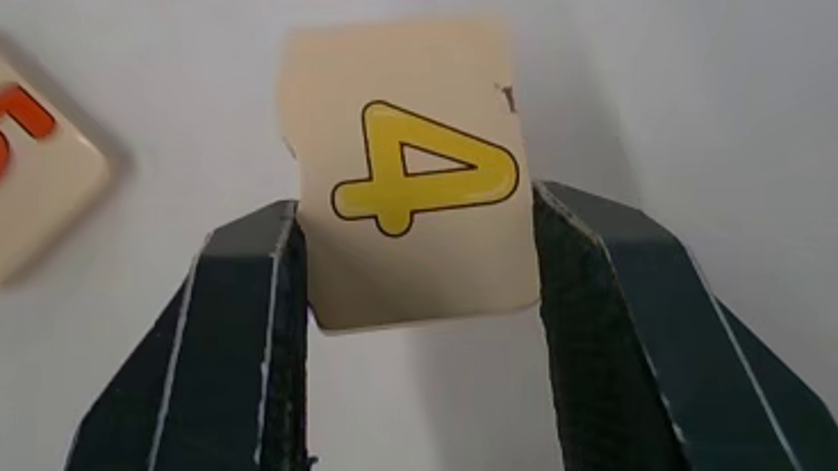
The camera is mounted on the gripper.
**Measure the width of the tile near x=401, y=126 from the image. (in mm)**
To grasp the tile near x=401, y=126, the gripper must open about 26 mm.

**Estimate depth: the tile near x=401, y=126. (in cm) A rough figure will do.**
From the lens, the tile near x=401, y=126 is about 10 cm away.

